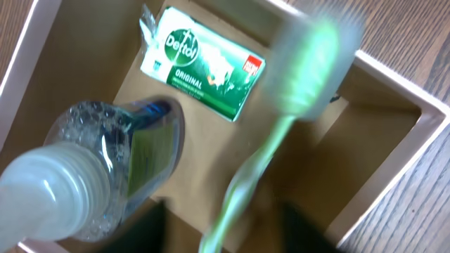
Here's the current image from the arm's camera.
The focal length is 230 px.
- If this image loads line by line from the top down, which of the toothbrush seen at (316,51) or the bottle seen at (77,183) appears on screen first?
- The toothbrush.
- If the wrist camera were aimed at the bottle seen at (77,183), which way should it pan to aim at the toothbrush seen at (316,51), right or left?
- Right.
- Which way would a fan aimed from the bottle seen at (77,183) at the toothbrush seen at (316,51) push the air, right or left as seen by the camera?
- Right.
